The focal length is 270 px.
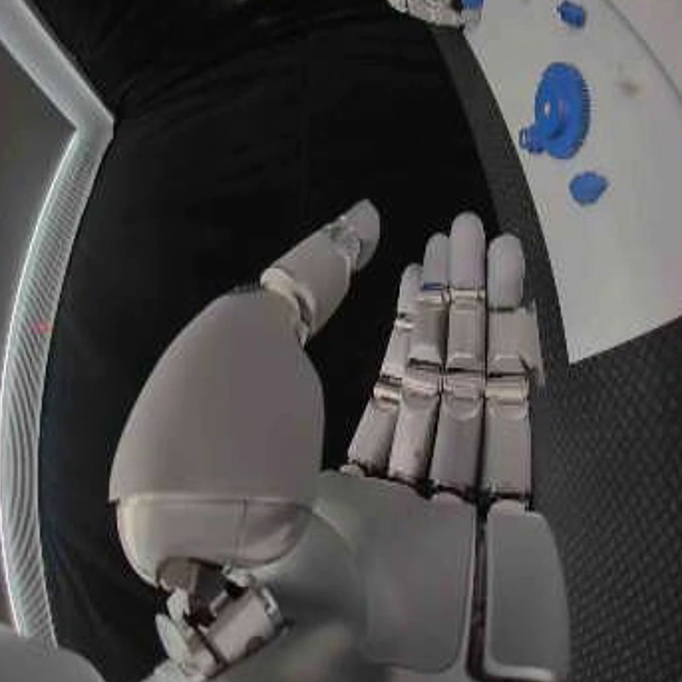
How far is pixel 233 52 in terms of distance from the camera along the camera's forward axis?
1.008 metres

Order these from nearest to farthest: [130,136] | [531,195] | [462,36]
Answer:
1. [531,195]
2. [462,36]
3. [130,136]

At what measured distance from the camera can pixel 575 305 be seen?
171 millimetres

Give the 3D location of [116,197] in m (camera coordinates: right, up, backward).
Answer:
(-1.111, 0.545, -0.971)

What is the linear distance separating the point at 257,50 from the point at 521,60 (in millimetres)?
1378

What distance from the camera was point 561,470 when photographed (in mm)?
195

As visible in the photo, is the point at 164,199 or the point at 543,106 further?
the point at 164,199

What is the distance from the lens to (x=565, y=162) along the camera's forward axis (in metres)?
0.155

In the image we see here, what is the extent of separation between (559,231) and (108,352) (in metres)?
1.200

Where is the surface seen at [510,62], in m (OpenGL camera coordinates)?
(0.185, 0.234, -0.193)

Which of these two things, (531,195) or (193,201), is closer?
(531,195)

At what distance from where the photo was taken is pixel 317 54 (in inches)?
35.49

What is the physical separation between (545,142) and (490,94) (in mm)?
174

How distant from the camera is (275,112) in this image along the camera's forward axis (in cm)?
86.0

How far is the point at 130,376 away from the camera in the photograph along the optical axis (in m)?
0.730

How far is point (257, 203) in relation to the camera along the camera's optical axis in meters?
0.777

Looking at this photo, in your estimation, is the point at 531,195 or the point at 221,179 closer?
the point at 531,195

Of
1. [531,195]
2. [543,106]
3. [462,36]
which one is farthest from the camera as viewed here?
[462,36]

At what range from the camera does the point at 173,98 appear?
41.29 inches

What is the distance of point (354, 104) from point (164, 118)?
1036 millimetres

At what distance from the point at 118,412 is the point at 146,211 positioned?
2.130 feet

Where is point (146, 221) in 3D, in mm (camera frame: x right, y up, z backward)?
(-785, 372, -870)

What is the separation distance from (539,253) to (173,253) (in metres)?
0.980
